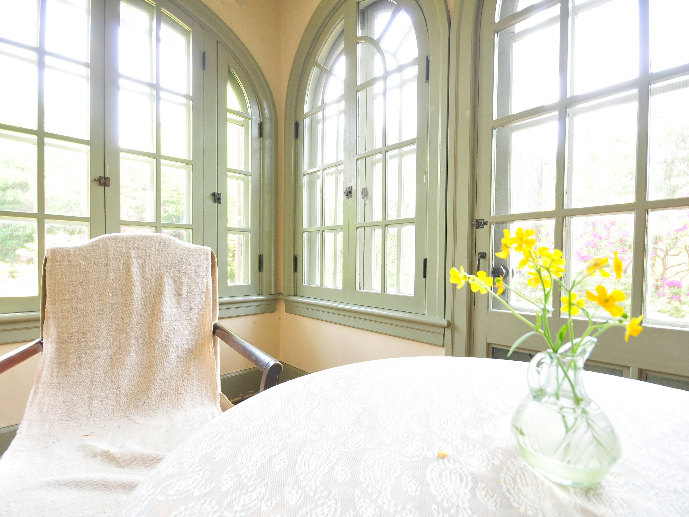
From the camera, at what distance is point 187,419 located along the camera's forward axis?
106 cm

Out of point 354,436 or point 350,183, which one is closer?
point 354,436

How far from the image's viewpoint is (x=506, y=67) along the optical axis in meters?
1.40

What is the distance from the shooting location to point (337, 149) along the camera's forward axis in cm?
213

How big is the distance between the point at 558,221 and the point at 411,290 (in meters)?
0.74

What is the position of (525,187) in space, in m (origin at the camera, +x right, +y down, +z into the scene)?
(0.75, -0.29, 1.35)

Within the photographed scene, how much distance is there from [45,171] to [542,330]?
2152 millimetres

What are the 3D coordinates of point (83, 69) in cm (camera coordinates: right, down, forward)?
(-133, -97, 174)

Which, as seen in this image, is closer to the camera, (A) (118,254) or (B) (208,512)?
(B) (208,512)

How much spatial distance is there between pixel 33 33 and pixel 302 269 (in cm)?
181

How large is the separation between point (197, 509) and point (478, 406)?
1.58 feet

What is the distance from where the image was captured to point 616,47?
1126 millimetres

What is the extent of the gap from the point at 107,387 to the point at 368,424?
3.21 ft

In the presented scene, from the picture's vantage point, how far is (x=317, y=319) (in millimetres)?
2160

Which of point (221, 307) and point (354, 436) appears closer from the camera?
point (354, 436)

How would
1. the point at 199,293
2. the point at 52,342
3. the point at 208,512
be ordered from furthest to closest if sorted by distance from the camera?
1. the point at 199,293
2. the point at 52,342
3. the point at 208,512

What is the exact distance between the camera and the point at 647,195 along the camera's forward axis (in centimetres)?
104

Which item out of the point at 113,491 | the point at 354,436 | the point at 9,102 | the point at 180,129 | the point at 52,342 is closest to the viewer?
the point at 354,436

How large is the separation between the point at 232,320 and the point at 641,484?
210cm

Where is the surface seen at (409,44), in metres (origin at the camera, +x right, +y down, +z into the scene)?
(0.34, -1.10, 1.71)

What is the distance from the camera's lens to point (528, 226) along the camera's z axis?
1.34 m

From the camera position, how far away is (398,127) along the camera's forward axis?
175 centimetres

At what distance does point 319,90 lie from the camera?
7.43 ft
